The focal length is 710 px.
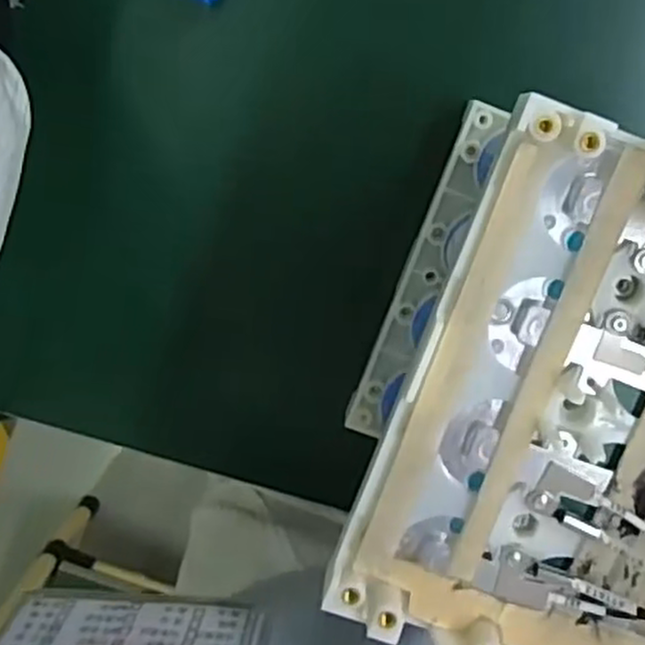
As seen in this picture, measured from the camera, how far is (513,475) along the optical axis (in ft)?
0.762

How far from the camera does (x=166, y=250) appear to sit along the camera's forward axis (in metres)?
0.428

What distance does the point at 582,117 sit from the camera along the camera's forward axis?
18.8 cm

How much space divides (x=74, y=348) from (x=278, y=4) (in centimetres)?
24.7

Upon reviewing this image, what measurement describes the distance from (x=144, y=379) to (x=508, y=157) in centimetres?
28.1

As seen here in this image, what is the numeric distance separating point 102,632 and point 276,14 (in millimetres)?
355

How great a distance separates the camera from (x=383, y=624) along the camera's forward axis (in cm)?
23.7

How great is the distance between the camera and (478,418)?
230 millimetres

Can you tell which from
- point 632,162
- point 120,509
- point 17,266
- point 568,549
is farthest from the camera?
point 120,509

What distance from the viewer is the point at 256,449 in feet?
1.537

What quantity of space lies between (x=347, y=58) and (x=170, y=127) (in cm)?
14.5

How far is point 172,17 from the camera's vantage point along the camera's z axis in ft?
1.333

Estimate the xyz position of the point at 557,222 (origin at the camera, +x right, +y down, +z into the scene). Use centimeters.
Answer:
(7.2, -3.1, 21.1)

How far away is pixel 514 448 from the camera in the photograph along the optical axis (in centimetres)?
22.9

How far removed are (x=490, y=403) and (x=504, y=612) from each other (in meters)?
0.071

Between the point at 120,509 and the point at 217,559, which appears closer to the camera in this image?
the point at 217,559

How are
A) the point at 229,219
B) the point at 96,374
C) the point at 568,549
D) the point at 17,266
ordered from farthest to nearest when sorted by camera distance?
the point at 229,219 > the point at 96,374 > the point at 17,266 > the point at 568,549

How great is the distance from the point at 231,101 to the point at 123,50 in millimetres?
78

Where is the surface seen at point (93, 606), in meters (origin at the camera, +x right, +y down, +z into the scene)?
(-0.085, 0.106, 0.304)

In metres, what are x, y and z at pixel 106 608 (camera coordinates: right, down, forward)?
(-0.081, 0.107, 0.304)

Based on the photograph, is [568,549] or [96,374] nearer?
[568,549]

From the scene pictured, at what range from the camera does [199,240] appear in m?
0.441
